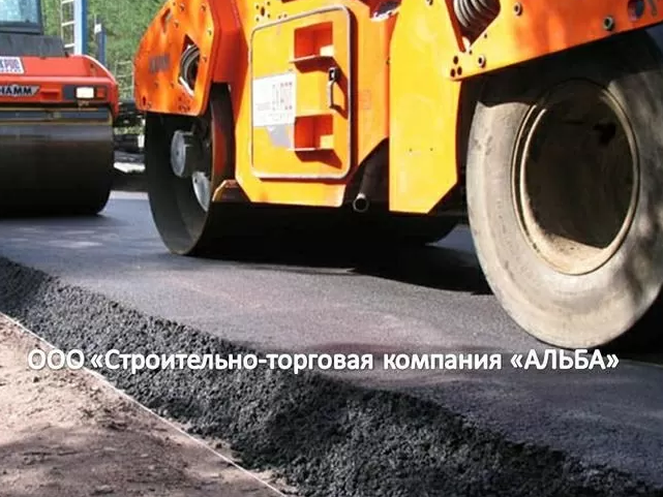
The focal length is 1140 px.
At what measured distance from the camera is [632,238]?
3.26m

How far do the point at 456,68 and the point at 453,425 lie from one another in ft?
4.88

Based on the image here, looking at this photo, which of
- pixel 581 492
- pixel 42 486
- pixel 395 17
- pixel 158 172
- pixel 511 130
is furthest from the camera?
pixel 158 172

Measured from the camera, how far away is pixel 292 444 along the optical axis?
3.34 m

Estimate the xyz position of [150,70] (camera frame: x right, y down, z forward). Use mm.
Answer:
(-1072, -1053, 6763)

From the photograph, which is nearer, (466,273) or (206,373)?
(206,373)

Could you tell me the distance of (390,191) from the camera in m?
4.42

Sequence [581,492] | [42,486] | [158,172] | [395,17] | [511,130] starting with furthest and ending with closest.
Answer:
[158,172]
[395,17]
[511,130]
[42,486]
[581,492]

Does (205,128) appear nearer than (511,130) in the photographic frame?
No

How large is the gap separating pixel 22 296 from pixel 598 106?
338 cm

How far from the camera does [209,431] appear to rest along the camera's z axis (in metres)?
3.70

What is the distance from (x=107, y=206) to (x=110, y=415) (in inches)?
283

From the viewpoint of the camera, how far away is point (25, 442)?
354 centimetres

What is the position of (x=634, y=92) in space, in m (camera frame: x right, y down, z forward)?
(0.85, -0.44, 3.23)

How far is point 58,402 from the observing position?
4014 millimetres

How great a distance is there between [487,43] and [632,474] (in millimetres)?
1752

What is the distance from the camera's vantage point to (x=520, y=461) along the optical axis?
8.37ft

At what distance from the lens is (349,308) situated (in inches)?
176

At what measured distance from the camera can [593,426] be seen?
2.66 metres

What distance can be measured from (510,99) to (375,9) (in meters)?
1.11

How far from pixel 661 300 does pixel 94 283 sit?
9.72 feet

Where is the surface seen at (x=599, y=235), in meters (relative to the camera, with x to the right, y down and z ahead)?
(0.86, -0.04, 3.70)
